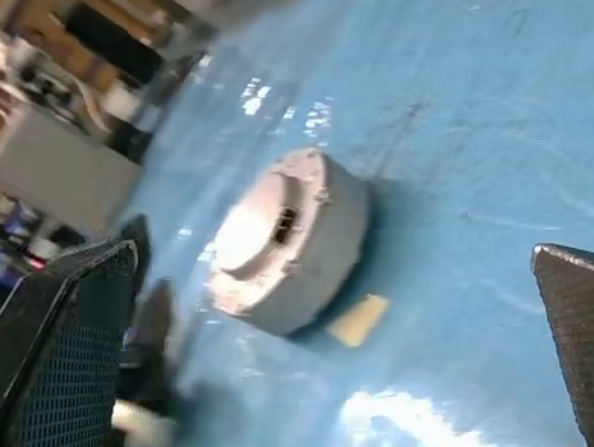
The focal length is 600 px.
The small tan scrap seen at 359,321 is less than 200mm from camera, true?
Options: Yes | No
No
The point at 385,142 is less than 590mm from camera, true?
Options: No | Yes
Yes
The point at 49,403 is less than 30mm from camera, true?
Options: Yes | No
No
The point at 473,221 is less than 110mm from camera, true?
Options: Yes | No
No
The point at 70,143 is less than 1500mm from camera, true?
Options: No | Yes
Yes
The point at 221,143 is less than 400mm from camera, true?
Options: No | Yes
No
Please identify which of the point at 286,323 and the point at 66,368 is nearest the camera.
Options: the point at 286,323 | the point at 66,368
the point at 66,368
